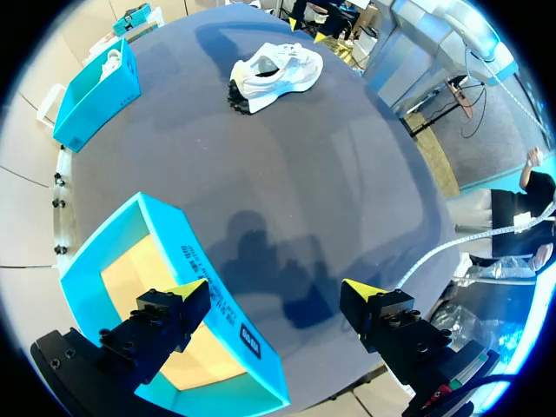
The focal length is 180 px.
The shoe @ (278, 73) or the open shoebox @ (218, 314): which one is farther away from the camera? the shoe
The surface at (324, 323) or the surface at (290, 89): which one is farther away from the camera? the surface at (290, 89)
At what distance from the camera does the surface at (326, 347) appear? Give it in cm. 31.3 cm
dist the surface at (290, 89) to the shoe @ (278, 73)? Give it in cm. 8.3 cm
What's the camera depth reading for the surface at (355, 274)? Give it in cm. 34.3 cm
